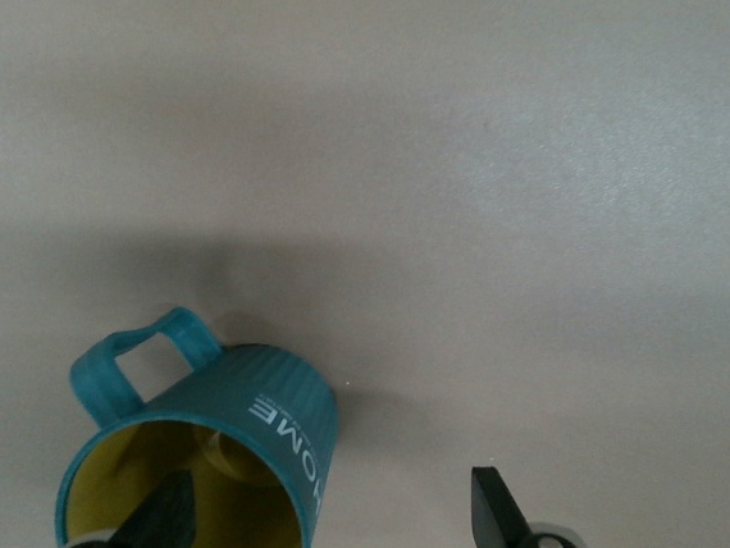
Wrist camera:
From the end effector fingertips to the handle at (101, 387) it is 3 inches.
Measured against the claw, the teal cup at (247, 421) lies left.
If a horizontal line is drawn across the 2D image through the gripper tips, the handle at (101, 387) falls above it.
